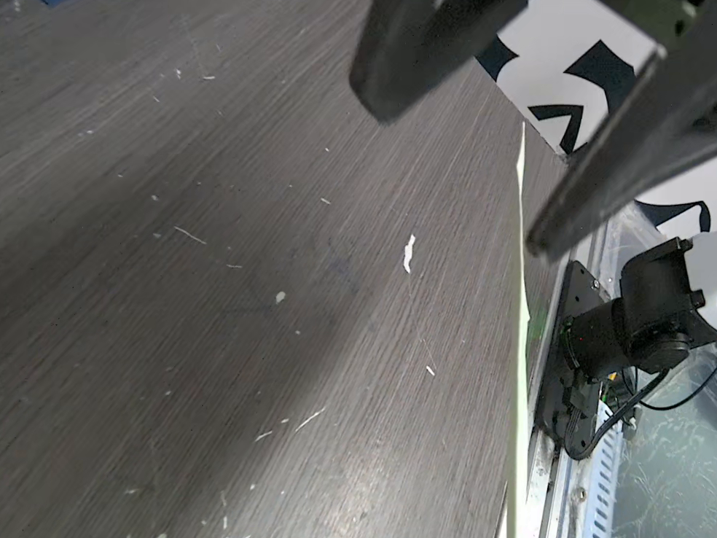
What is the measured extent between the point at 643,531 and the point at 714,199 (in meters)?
0.447

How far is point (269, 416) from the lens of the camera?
29.7 cm

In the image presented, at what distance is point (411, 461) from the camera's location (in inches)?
12.78

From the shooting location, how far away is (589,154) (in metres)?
0.090

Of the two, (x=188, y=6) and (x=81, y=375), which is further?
(x=188, y=6)

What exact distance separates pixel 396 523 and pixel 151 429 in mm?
145

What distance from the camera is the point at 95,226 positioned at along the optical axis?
300 millimetres

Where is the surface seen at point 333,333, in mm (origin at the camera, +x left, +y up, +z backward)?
(13, -41, -338)

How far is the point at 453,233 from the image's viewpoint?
0.435 metres

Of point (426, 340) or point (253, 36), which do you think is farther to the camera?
point (253, 36)

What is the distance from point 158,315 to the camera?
0.294 metres

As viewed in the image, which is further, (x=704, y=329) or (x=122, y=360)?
(x=704, y=329)

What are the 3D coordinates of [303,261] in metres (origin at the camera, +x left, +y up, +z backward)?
(0.031, 0.003, -0.349)

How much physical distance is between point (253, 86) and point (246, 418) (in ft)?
0.711

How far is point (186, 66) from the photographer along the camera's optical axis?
0.367 metres

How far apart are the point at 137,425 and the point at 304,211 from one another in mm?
161

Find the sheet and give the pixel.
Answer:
[519,351]

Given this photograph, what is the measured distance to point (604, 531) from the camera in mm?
379
